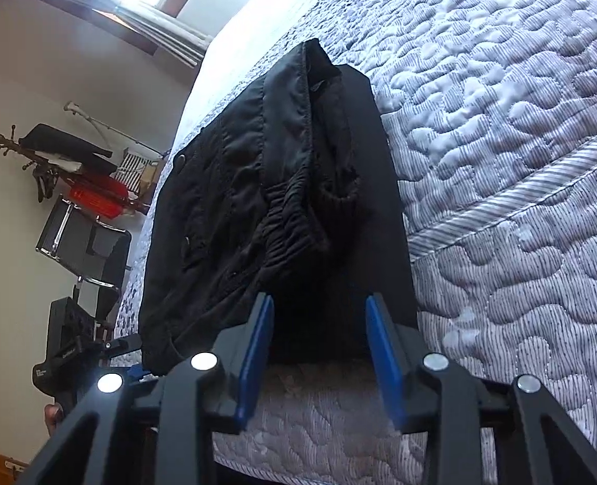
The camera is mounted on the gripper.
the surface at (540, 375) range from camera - 10.2 centimeters
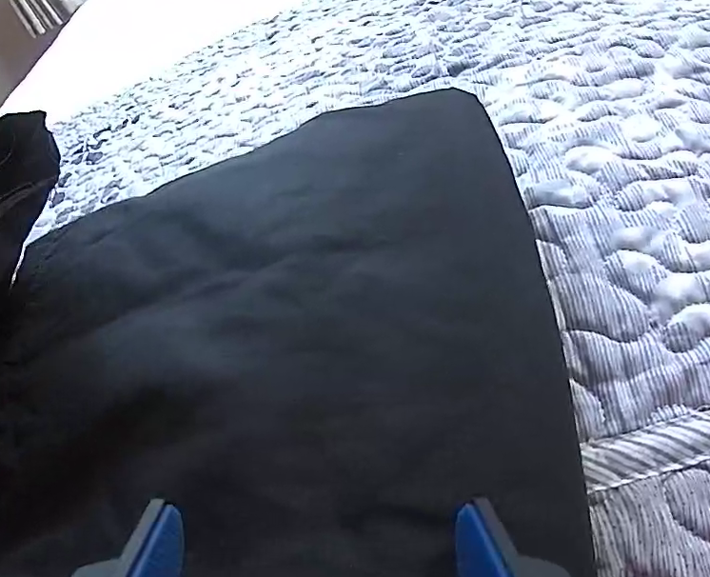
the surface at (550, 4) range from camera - 38.8 centimeters
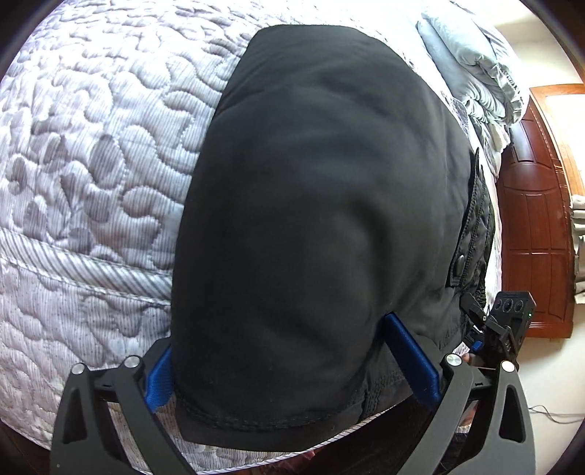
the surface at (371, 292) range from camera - 8.3 centimeters
